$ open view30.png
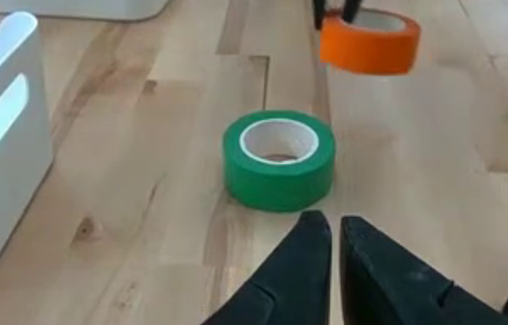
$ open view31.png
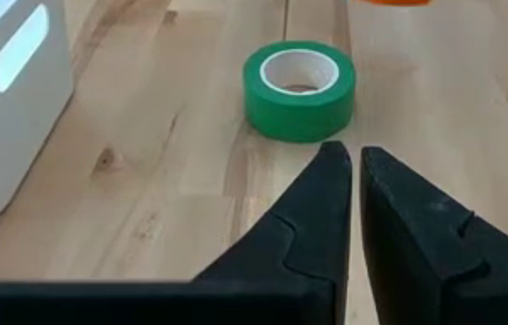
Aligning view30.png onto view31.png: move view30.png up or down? up
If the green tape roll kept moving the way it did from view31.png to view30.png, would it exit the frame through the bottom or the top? the bottom
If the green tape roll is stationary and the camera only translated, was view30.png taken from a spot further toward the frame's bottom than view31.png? no
